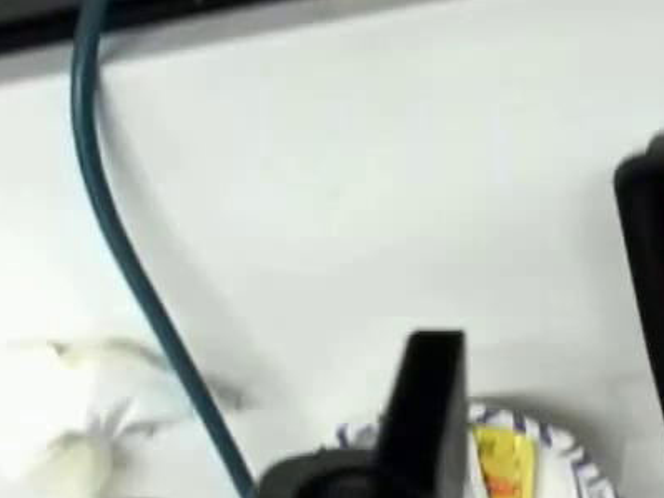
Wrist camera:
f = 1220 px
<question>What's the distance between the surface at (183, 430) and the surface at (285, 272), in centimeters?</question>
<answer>10.3 cm</answer>
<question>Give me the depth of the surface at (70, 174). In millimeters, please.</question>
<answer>512 mm</answer>
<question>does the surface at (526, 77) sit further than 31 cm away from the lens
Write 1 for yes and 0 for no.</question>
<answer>1</answer>
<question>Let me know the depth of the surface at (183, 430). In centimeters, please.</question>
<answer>57.1 cm</answer>
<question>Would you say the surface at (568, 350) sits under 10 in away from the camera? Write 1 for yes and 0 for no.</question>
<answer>0</answer>
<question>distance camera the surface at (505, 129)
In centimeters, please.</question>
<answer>46.3 cm</answer>
